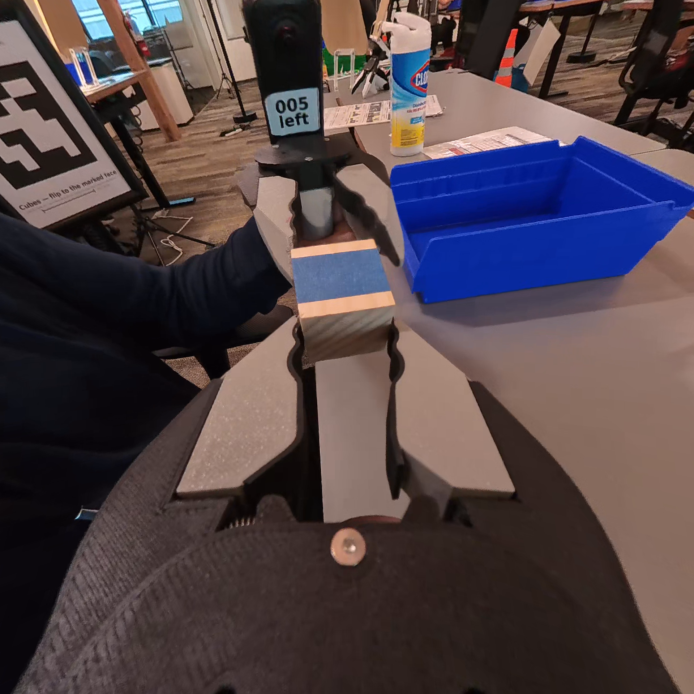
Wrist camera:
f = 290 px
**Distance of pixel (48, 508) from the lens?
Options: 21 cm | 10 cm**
21 cm

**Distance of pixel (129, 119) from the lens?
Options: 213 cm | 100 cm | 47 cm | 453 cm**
453 cm

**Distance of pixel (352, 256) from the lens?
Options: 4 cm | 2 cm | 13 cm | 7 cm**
13 cm

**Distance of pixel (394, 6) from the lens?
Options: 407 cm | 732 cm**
407 cm

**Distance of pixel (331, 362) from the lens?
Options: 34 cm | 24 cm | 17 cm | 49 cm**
34 cm

